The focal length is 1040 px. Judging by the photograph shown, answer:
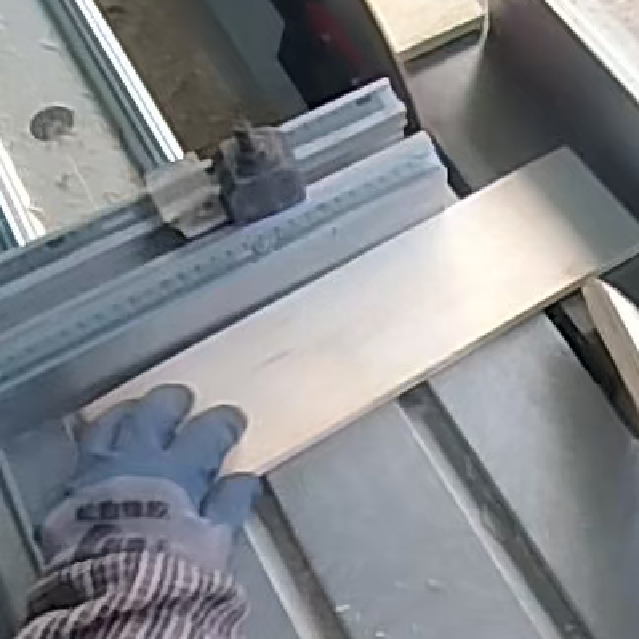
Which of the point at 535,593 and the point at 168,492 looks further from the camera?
the point at 535,593

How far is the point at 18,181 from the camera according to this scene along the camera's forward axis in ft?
2.741

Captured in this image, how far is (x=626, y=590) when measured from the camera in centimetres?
54.6

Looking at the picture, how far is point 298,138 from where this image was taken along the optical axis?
2.061ft

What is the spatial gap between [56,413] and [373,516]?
0.641ft

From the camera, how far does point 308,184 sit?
61.4 centimetres

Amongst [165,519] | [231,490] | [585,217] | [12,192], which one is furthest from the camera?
[12,192]

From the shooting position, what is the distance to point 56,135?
859 mm

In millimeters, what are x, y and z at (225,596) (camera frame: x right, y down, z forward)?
(-43, 128, 494)

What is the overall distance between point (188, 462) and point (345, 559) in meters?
0.110

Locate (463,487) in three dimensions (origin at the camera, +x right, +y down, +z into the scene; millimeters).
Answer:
(82, 96, 590)

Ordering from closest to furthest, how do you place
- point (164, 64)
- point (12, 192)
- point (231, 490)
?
point (231, 490), point (12, 192), point (164, 64)

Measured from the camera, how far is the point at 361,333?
2.029 feet

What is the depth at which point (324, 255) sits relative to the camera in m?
0.615

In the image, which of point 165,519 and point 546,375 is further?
point 546,375

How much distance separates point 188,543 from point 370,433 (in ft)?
0.464

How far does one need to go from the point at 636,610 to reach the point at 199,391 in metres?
0.266

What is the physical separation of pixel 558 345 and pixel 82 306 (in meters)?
0.276

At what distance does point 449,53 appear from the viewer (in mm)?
739

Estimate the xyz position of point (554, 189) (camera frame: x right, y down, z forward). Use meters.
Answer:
(0.149, -0.082, 0.645)

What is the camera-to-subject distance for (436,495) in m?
0.575

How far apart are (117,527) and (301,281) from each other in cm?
18.5
